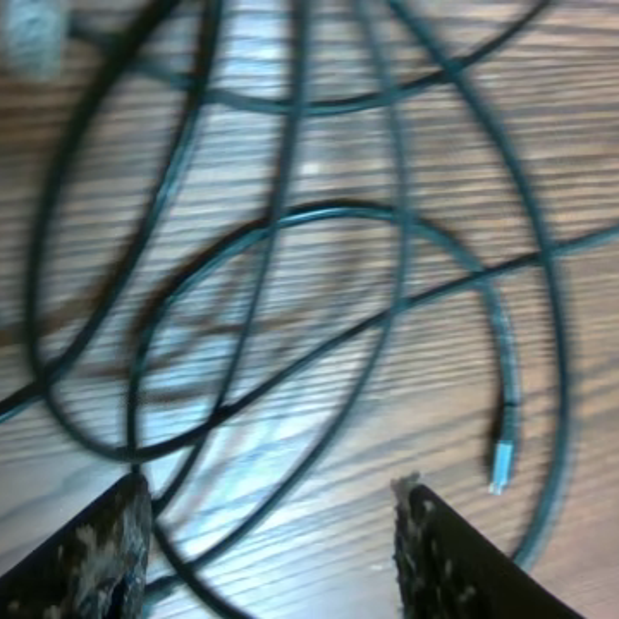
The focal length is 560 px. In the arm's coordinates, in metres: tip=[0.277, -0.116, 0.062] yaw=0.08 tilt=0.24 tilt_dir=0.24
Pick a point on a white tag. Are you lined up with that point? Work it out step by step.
White tag: at (30, 54)
Spot straight below the gripper: (218, 326)
Error right in the image ≈ -0.038 m
Error up in the image ≈ 0.070 m
Image right, in the arm's axes = (cos(yaw), sin(yaw)) = (cos(0.08), sin(0.08)) = (0.997, 0.080)
Image up, in the arm's axes = (-sin(yaw), cos(yaw)) = (-0.080, 0.997)
Move = error right × image right + error up × image up = -0.038 × (0.997, 0.080) + 0.070 × (-0.080, 0.997) = (-0.043, 0.067) m
New position = tip + move = (0.277, -0.116) + (-0.043, 0.067) = (0.234, -0.049) m
Distance to move = √((-0.043)² + 0.067²) = 0.080 m
Lined up (within 0.02 m)? 0.080 ≥ 0.02, so no
